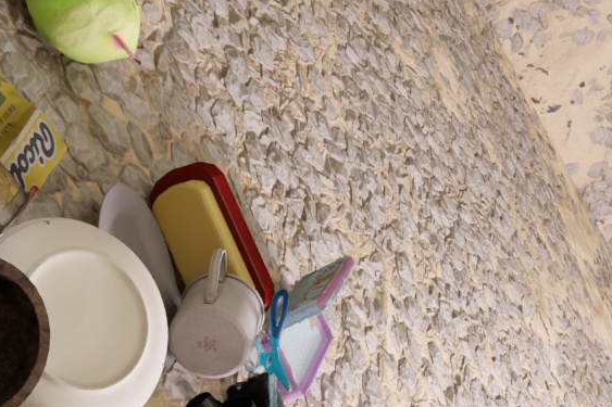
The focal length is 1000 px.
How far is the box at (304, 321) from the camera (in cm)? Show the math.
Edge pixels: (344, 256), (288, 400)
True size: about 17.2 cm
Size in pixels = sqrt((344 - 288)^2 + (400 - 256)^2) = 155 px
Depth = focal length * true size / size in pixels = 1000 * 17.2 / 155 = 111.0 cm
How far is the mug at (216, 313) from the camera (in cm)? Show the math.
Edge pixels: (228, 252), (180, 365)
True size: about 11.7 cm
Size in pixels = sqrt((228 - 180)^2 + (365 - 252)^2) = 123 px
Depth = focal length * true size / size in pixels = 1000 * 11.7 / 123 = 95.1 cm
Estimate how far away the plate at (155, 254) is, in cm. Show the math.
Edge pixels: (105, 195), (180, 299)
True size: about 11.9 cm
Size in pixels = sqrt((180 - 105)^2 + (299 - 195)^2) = 128 px
Depth = focal length * true size / size in pixels = 1000 * 11.9 / 128 = 93.0 cm
